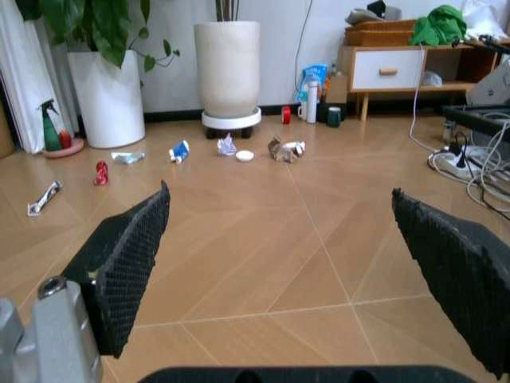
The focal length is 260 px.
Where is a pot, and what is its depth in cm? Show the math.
Location: (228, 68)
Edge pixels: (198, 69), (259, 69)
Apparent span = 259 − 198 = 61 px
Real span ≈ 36.8 cm
Depth = focal length × real span ÷ apparent span = 260 × 36.8 ÷ 61 = 156.9 cm
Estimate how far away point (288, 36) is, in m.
1.93
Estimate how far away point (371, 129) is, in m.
1.71
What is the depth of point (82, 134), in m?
1.77
